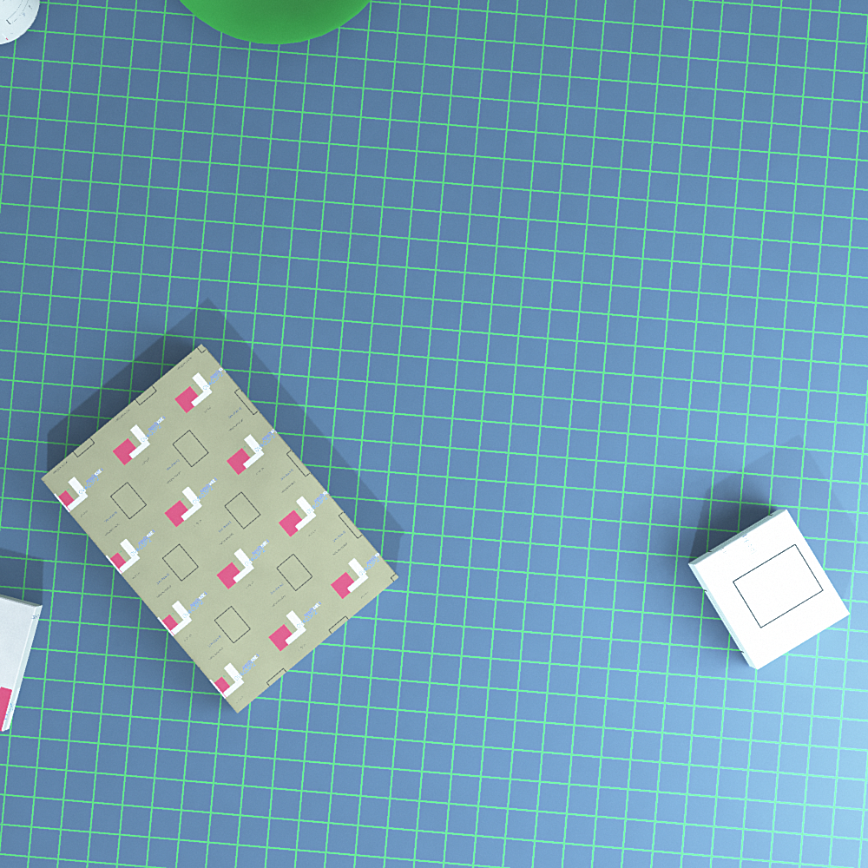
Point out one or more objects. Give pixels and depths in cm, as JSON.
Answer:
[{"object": "book", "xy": [220, 528], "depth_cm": 169.3}]

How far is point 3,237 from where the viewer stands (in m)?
1.726

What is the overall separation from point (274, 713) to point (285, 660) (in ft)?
0.151

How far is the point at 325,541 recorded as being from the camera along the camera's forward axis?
1.692m

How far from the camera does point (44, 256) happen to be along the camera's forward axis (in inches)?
67.92

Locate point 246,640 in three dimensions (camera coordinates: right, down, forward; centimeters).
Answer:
(-12.5, 13.7, 169.0)

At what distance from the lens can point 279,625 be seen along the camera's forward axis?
1.690 metres

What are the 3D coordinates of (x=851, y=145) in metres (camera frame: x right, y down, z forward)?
(0.285, -0.197, 1.728)

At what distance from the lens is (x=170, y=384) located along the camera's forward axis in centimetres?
169.6

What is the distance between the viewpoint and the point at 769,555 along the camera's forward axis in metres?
1.676

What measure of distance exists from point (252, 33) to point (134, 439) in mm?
286

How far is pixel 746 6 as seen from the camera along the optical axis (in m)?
1.731

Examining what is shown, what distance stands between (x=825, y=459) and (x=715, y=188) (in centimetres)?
19.9

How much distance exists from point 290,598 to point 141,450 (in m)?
0.140

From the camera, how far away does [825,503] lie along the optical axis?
5.640 ft
